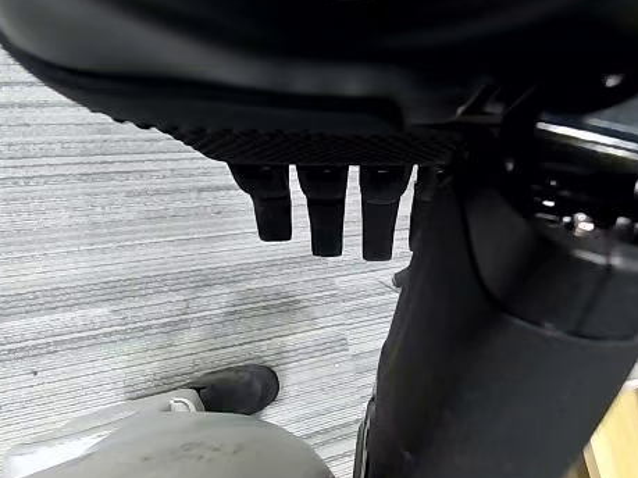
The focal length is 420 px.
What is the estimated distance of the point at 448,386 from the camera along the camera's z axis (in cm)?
6.1

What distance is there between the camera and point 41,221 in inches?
22.40

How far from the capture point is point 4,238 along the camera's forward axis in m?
0.561

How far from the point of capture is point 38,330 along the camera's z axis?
55.3 centimetres

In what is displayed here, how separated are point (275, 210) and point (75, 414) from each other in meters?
0.529

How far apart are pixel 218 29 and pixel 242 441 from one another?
3.60 inches

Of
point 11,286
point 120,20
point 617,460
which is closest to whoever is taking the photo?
point 120,20

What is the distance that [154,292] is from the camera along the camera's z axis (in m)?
0.574

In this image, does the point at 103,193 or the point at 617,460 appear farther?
the point at 103,193

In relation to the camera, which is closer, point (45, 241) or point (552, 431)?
point (552, 431)

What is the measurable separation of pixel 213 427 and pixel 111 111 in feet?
0.270

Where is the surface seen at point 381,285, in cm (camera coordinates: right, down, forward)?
(9.6, 7.1, 63.3)

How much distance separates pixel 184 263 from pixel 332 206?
0.482m

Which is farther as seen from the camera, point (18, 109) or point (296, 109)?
point (18, 109)

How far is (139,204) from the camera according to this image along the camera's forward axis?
587 mm

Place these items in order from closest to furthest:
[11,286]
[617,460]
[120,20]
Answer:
[120,20] < [617,460] < [11,286]

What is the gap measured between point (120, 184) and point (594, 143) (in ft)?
2.008

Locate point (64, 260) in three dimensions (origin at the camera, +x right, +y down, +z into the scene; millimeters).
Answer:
(-314, 27, 566)

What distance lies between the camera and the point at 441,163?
76 millimetres

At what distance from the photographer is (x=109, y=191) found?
0.584m

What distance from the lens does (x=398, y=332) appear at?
73 mm

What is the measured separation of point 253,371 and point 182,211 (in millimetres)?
233

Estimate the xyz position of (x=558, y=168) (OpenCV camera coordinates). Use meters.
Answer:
(0.034, -0.010, 0.057)
